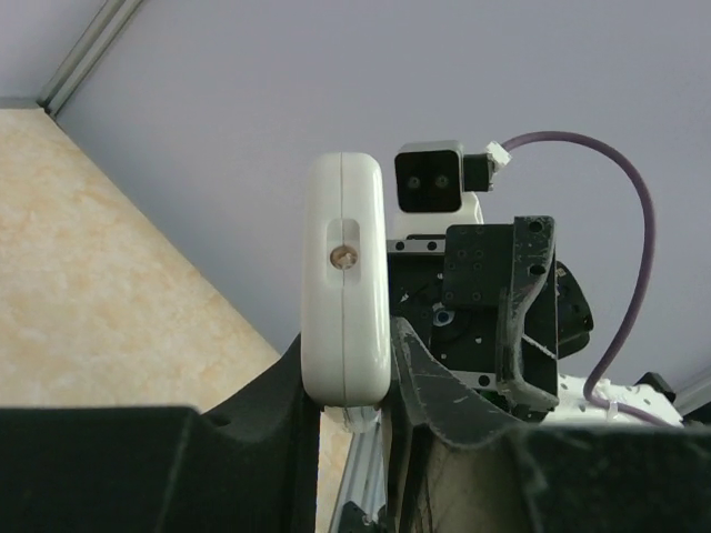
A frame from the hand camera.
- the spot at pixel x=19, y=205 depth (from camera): 57 cm
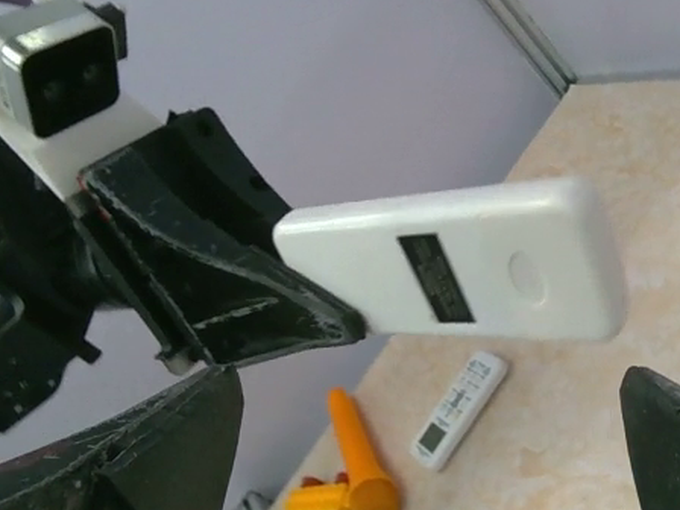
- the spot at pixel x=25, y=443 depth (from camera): 78 cm
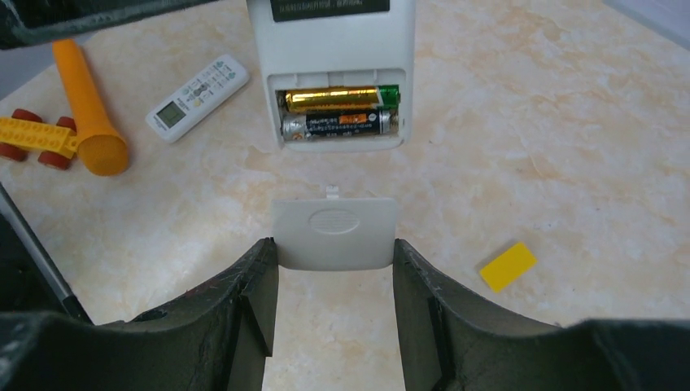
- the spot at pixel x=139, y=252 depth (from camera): 39 cm
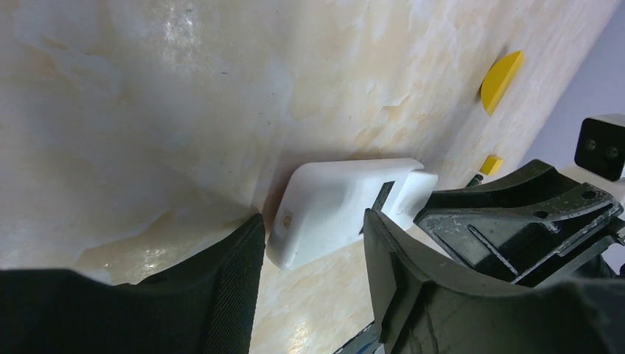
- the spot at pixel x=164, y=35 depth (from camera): 8 cm
